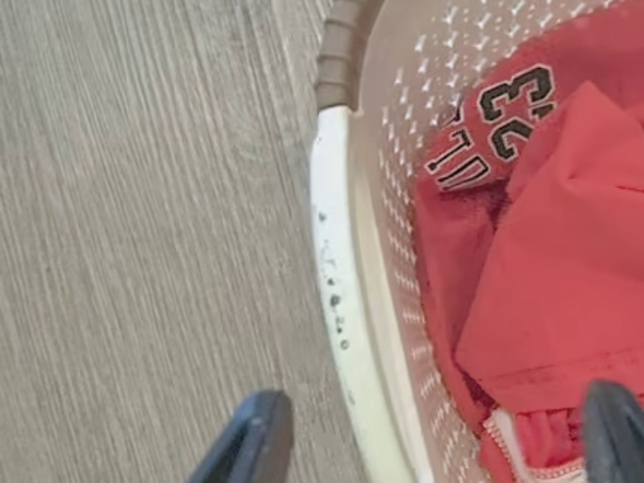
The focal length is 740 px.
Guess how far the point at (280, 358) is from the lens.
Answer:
The distance between the camera and the point at (280, 358) comes out to 341 millimetres.
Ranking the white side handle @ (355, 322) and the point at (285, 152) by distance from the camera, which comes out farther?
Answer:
Ranking the white side handle @ (355, 322) and the point at (285, 152) by depth, the farther comes out as the point at (285, 152).
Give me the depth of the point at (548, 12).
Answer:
From the look of it, the point at (548, 12) is 259 millimetres from the camera.
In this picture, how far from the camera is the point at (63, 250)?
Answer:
The depth of the point at (63, 250) is 363 millimetres.
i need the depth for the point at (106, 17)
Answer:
Measured from the camera, the point at (106, 17) is 380 millimetres away.
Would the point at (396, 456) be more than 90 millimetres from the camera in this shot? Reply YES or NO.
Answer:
YES
